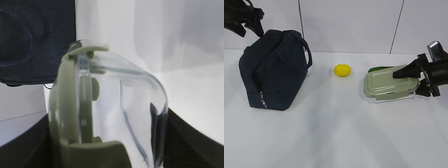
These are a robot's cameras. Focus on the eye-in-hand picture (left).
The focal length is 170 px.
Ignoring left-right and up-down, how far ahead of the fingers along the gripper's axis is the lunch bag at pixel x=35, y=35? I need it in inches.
11.7 in

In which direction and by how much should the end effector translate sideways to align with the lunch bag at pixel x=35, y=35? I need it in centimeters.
left: 16.4 cm

